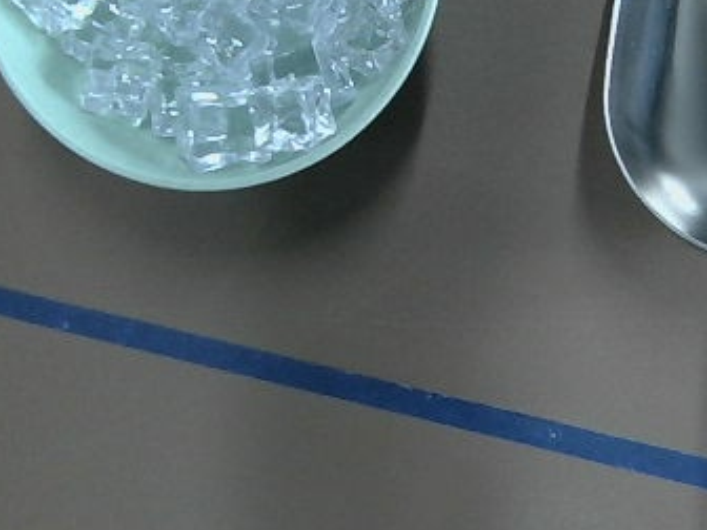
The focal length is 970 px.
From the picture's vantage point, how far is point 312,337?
336mm

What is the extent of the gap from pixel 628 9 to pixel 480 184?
0.077 meters

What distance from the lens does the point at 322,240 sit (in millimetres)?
332

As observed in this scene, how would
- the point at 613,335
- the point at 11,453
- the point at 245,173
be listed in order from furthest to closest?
the point at 11,453 → the point at 613,335 → the point at 245,173

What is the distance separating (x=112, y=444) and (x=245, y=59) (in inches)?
5.69

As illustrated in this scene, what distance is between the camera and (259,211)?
335mm

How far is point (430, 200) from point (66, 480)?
15.9 centimetres

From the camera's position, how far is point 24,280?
35.4cm

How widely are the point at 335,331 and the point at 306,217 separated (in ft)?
0.130

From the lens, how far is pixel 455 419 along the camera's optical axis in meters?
0.329

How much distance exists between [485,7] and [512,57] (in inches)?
0.75

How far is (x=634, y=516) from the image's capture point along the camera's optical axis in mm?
321

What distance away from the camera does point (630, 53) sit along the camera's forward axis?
0.898 feet

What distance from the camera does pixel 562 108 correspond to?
0.311 metres

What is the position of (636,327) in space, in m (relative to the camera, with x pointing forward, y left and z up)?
(0.314, -0.093, -0.021)

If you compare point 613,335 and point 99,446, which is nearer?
point 613,335

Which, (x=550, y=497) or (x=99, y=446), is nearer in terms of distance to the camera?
(x=550, y=497)

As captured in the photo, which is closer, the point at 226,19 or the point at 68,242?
the point at 226,19

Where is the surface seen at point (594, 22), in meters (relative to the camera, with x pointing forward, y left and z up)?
(0.306, -0.078, 0.079)

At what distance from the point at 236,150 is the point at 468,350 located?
10.1 cm

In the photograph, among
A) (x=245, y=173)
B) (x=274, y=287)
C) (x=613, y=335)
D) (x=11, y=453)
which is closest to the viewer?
(x=245, y=173)

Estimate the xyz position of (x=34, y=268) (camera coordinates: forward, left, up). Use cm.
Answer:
(35.3, 10.8, 0.0)

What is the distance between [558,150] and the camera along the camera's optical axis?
1.027ft
